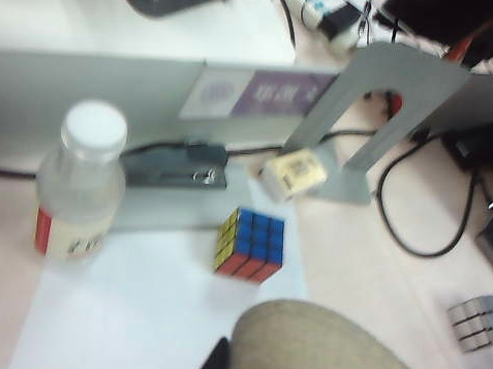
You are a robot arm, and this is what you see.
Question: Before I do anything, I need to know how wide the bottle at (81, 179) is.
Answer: 6.7 cm.

